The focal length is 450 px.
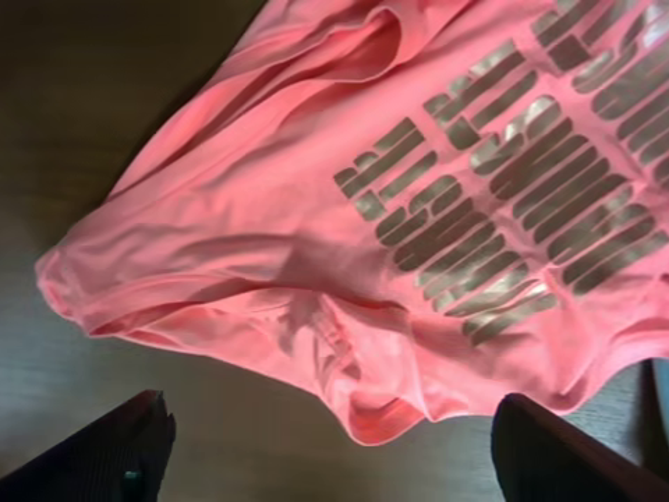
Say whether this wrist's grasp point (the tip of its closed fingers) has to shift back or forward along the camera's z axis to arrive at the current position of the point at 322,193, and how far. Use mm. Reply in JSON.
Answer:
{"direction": "forward", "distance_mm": 215}

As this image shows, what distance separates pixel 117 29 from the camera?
1.042 ft

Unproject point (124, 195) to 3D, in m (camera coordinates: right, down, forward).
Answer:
(-0.148, -0.039, 0.316)

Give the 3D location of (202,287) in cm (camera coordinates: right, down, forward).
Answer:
(-9.4, 2.6, 32.3)

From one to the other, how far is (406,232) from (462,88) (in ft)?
0.33

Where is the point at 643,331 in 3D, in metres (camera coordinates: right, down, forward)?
(0.195, 0.051, 0.285)

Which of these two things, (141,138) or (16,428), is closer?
(141,138)

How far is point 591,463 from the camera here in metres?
0.06

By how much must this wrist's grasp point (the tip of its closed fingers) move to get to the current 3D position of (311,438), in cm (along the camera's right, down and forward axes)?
(-1.6, 10.6, 24.4)

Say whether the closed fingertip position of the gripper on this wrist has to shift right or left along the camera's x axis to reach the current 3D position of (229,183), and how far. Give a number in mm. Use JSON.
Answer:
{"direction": "left", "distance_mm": 71}

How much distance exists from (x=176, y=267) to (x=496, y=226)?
0.730 ft

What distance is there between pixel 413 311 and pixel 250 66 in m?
0.20

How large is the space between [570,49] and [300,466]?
13.46 inches

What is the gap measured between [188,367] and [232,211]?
127mm

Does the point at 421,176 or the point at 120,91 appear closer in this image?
the point at 421,176

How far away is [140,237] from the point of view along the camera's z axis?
32.1 centimetres

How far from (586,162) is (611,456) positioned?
0.867 ft

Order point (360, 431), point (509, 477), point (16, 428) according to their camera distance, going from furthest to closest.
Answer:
point (16, 428) > point (360, 431) > point (509, 477)

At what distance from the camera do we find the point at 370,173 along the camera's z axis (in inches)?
12.00

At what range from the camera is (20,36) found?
12.93 inches

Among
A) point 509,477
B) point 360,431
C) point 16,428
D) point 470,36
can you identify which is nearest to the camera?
point 509,477

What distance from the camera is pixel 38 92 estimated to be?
1.090 feet

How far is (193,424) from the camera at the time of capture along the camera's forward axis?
352 millimetres

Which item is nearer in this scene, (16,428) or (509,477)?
(509,477)

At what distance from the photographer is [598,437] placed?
31.0 cm

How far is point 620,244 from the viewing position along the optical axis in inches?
11.17

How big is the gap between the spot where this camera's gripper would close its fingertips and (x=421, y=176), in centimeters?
23.1
